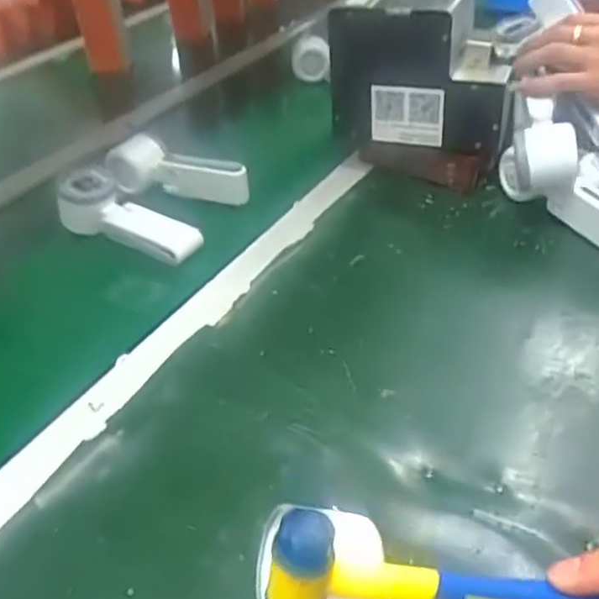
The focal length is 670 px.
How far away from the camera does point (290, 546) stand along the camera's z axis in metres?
0.258

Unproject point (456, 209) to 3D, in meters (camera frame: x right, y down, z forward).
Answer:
(0.164, -0.094, 0.704)

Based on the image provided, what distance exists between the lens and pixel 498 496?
421 mm

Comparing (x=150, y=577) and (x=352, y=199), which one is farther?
(x=352, y=199)

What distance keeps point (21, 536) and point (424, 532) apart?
244 mm

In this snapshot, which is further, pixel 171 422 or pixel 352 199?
pixel 352 199

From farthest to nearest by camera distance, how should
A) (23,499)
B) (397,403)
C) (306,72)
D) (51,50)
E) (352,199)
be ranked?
1. (51,50)
2. (306,72)
3. (352,199)
4. (397,403)
5. (23,499)

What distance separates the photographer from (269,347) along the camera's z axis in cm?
53.6

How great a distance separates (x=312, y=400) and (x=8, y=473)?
213mm

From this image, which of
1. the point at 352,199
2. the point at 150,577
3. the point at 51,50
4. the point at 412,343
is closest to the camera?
the point at 150,577

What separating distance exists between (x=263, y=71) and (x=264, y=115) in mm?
89

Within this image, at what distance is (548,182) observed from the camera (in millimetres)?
646

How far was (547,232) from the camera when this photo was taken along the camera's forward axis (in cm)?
65.1

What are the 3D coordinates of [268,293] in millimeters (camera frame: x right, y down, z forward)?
(-27, -5, 588)

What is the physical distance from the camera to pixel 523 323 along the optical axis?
557 millimetres

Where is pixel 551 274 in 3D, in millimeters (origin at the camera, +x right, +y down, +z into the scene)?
(229, -23, 610)

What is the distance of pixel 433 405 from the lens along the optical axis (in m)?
0.488

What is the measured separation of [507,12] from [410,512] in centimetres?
111.4

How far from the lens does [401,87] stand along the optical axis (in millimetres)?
685

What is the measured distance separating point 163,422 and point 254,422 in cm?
6.4

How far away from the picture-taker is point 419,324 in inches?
22.32

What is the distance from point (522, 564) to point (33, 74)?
1308 mm

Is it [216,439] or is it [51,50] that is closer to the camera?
[216,439]
